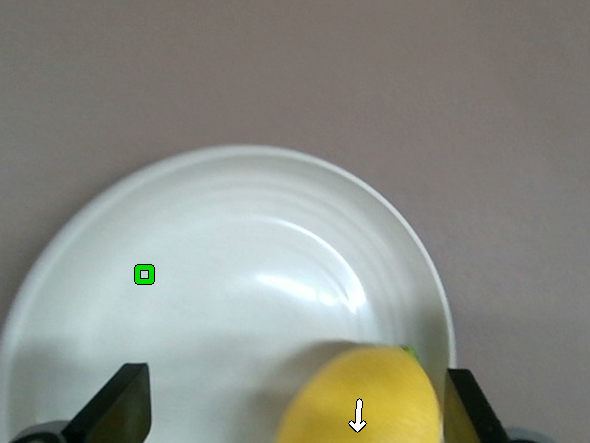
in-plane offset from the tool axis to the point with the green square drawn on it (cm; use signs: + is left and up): [6.8, 2.8]
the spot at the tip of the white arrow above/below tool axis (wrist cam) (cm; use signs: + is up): -2.5
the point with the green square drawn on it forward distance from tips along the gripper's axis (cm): 5.1
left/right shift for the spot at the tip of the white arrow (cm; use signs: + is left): -2.1
